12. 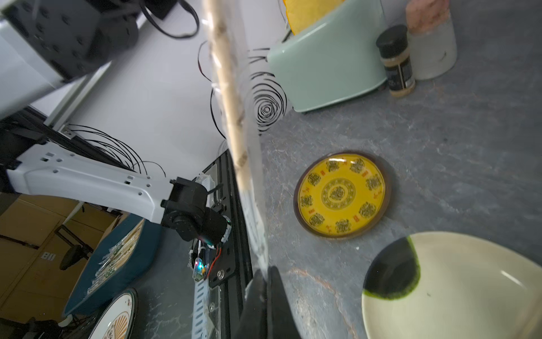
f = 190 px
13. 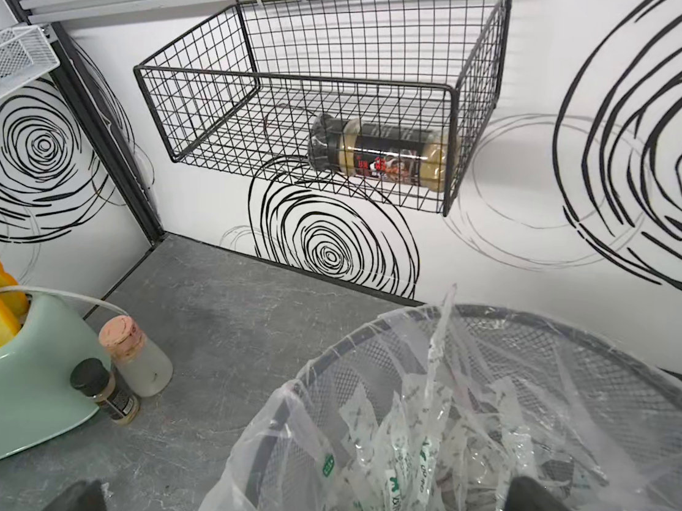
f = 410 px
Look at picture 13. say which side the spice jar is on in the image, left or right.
Left.
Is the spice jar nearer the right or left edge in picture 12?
Right.
